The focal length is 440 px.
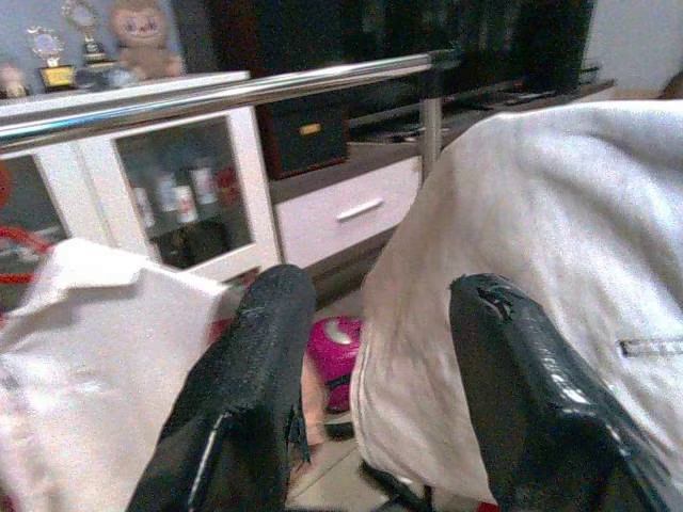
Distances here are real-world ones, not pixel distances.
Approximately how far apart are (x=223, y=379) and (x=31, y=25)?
4.018 feet

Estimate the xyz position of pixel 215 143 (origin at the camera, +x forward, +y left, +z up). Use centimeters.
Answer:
(95.3, 28.9, 25.8)

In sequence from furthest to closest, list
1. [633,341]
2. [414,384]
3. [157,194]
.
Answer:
[157,194], [414,384], [633,341]

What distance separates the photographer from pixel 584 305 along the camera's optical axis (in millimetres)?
251

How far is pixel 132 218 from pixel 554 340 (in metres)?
0.92

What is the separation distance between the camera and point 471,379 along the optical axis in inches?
3.47

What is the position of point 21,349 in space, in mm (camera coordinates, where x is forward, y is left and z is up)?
(333, 252, -70)

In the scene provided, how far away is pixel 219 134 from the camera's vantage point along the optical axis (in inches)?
37.02

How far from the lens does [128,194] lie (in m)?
0.84

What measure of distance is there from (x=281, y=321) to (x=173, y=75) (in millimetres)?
1205

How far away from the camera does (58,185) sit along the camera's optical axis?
761 mm

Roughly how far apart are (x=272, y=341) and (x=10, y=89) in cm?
117.8

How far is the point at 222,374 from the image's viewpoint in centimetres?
6.5

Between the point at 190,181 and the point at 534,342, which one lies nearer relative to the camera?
the point at 534,342

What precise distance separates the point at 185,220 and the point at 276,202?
0.23m

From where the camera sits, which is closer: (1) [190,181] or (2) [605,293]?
(2) [605,293]

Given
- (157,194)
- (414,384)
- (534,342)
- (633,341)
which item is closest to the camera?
(534,342)

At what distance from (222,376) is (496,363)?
0.05 metres

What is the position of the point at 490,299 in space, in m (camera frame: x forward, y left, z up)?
(0.079, -0.027, -0.007)

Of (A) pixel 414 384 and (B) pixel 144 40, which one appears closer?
(A) pixel 414 384

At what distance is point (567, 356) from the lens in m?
0.07

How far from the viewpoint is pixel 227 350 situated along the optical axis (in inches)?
2.72

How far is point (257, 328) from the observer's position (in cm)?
7.2
